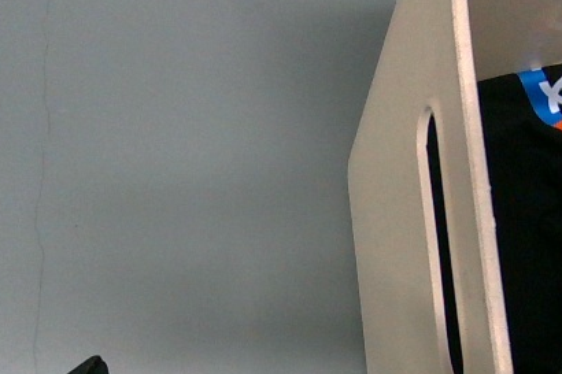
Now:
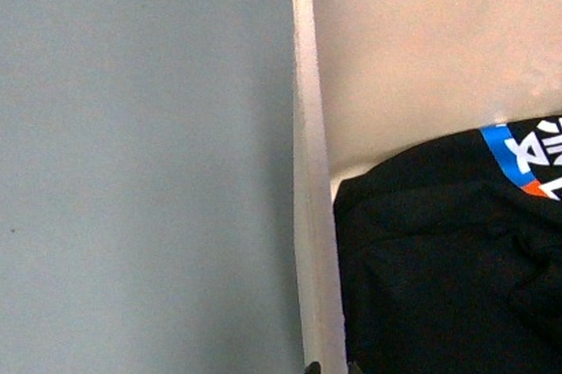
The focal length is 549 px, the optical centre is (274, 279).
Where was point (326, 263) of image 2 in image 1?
moved
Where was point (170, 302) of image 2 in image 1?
[177, 167]
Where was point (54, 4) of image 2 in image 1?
out of view
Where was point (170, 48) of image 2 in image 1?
out of view
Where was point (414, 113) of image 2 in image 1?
out of view
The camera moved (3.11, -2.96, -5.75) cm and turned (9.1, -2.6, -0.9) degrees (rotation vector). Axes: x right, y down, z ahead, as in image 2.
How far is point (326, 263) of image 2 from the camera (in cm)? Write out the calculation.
Match in image 1: it moved, so can't triangulate
Depth by eye ~ 8.2 cm
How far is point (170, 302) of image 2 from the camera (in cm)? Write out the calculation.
Match in image 1: (177, 167)
Lens distortion: small
Without the rotation = (177, 167) rotated by (-9.1, 2.6, 0.9) degrees = (205, 255)
Disparity in y = 255 - 302 = -47 px
Pixels from centre = 255 - 279 = -24 px
Depth = (focal length * move down - pixels from centre * move ahead) / disparity = (549 * (-2.96) - (-24) * (-5.75)) / (-47) = (-1625.04 - 138) / (-47) = -1763.04 / (-47) = 37.5 cm
